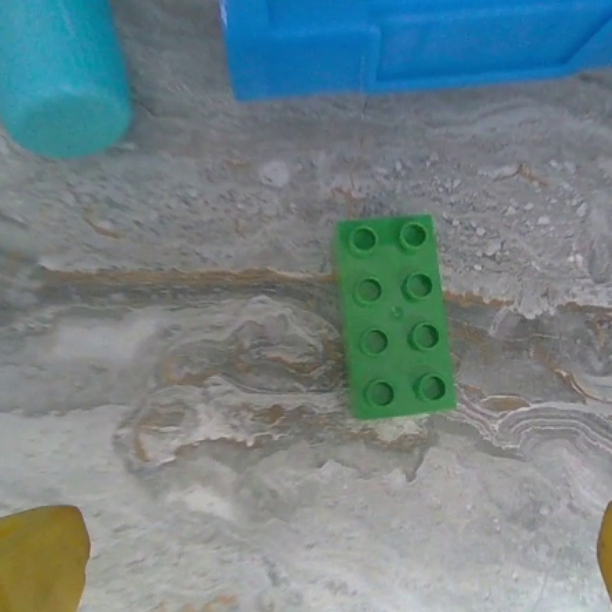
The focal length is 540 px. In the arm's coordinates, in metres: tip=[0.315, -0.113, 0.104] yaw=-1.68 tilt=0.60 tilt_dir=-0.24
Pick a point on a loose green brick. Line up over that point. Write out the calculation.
Loose green brick: pixel (395, 317)
Going straight down, the gripper lands at: (316, 475)
Error right in the image: about 0.024 m
Error up in the image: about 0.051 m
Image right, in the arm's axes = (cos(yaw), sin(yaw)) = (cos(-1.68), sin(-1.68)) = (-0.109, -0.994)
Image up, in the arm's axes = (-sin(yaw), cos(yaw)) = (0.994, -0.109)
Move = error right * image right + error up * image up = 0.024 * (-0.109, -0.994) + 0.051 * (0.994, -0.109) = (0.048, -0.029) m
Target = tip + move = (0.315, -0.113) + (0.048, -0.029) = (0.363, -0.142) m
Distance to move = sqrt(0.048^2 + (-0.029)^2) = 0.056 m
Lined up to begin with (within 0.02 m)? 0.056 >= 0.02, so no
